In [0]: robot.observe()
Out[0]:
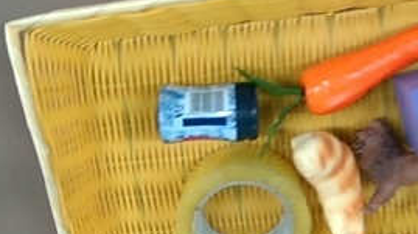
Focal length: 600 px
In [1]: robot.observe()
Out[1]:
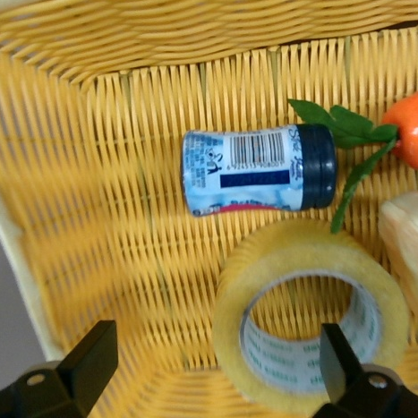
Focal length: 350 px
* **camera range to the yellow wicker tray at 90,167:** 0.215 meters.
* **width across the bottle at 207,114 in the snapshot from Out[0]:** 0.042 meters.
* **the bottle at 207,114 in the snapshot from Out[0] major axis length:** 0.078 meters.
